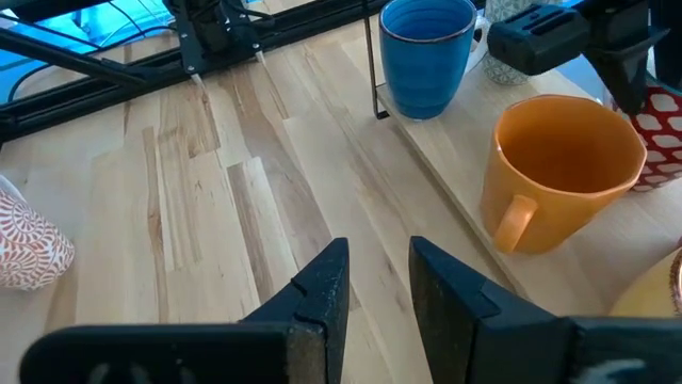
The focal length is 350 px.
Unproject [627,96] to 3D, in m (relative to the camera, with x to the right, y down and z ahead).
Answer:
(0.188, -0.064, 0.231)

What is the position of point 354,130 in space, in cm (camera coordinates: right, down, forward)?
(0.9, -7.9, 44.6)

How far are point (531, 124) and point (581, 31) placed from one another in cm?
8.1

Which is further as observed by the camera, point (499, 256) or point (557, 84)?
point (557, 84)

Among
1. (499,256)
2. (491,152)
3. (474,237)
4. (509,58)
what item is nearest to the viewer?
(509,58)

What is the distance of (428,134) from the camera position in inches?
14.37

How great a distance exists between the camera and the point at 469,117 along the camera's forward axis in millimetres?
371

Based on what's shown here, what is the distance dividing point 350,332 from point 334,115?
0.278 metres

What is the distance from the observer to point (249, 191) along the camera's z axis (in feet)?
1.348

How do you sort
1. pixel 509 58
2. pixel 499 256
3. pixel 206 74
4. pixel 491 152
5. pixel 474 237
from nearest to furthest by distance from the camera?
1. pixel 509 58
2. pixel 491 152
3. pixel 499 256
4. pixel 474 237
5. pixel 206 74

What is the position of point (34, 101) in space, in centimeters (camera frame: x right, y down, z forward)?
(-49.3, -14.2, 54.0)

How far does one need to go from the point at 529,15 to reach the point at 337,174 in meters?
0.251

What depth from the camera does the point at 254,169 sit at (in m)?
0.430

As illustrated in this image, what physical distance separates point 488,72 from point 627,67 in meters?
0.193

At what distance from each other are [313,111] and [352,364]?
32.1cm

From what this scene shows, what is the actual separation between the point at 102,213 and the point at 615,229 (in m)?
0.537

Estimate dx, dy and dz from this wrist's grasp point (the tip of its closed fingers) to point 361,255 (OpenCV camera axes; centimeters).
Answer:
(0.4, 4.5, 23.7)

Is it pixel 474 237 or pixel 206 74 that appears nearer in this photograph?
pixel 474 237

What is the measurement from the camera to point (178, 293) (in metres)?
0.348

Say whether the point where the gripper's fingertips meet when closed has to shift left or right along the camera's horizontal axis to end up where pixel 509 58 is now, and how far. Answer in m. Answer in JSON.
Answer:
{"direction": "right", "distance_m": 0.084}

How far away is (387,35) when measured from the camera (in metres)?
0.304

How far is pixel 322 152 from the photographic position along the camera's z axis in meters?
0.432

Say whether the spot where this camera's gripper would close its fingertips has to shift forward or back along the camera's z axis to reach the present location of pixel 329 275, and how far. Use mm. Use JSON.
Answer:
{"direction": "back", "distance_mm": 32}

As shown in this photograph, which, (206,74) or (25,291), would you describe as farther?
(206,74)

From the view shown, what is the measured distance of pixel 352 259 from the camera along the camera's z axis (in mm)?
345

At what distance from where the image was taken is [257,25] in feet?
1.870

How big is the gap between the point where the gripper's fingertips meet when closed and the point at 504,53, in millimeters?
161
